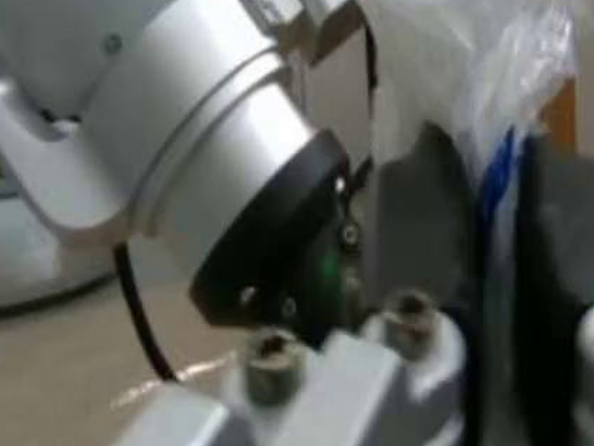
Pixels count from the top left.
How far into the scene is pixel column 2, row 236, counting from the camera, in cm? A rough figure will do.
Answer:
185 centimetres
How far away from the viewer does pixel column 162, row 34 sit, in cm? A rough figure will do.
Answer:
25 centimetres
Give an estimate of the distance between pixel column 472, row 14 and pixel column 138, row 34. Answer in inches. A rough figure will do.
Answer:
7 inches
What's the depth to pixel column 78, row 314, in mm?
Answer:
1903 millimetres
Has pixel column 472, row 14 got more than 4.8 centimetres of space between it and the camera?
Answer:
yes
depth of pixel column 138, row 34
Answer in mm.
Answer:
253 millimetres
